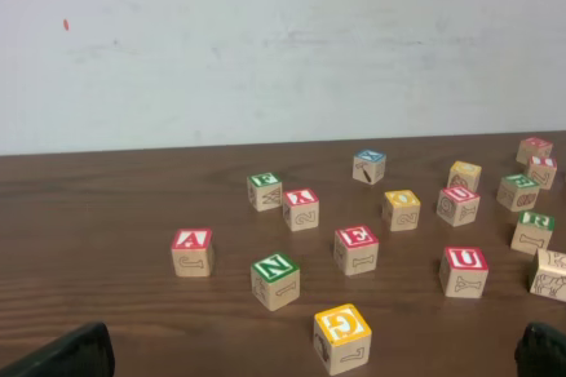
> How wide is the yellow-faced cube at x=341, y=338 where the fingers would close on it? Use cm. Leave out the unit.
3.9
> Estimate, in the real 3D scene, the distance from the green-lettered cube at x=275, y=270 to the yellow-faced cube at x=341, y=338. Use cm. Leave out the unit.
8.3
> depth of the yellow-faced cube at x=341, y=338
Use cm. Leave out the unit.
27.3
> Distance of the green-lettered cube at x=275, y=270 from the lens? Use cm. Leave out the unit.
33.1
